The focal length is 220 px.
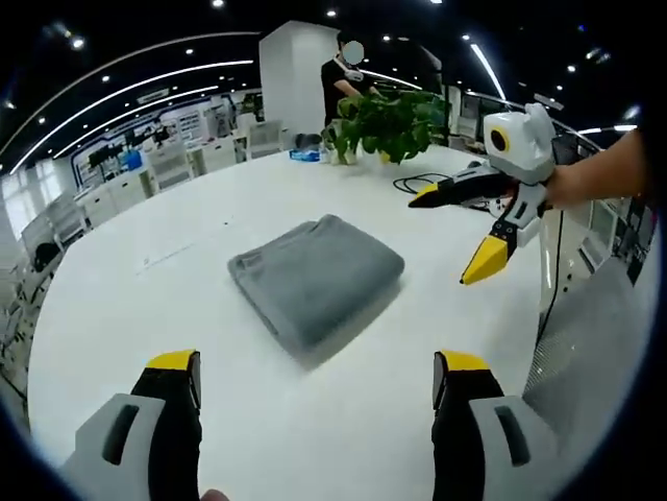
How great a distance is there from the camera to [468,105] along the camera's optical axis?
4.230m

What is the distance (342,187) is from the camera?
60.5 centimetres

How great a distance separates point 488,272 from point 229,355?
0.271 meters

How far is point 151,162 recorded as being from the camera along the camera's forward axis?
175.6 cm

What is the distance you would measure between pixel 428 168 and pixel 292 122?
2.746 metres

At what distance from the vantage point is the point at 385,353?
215mm

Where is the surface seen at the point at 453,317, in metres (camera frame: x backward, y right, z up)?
(-0.243, 0.163, -0.080)

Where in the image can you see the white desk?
[125,304]

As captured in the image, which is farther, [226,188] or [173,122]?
[173,122]

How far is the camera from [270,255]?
30.5cm

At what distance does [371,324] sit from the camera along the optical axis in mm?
247

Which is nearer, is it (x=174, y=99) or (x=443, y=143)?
(x=443, y=143)

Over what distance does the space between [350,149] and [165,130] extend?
5.960m

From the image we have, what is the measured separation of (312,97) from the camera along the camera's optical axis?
8.220ft

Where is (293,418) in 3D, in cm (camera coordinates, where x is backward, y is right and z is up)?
(-16.2, -3.1, -14.9)

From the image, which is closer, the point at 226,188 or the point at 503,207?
the point at 503,207

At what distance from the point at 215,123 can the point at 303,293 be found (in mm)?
3450

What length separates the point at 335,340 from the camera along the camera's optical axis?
231 millimetres

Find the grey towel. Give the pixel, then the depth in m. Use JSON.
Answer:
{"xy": [318, 280], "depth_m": 0.256}
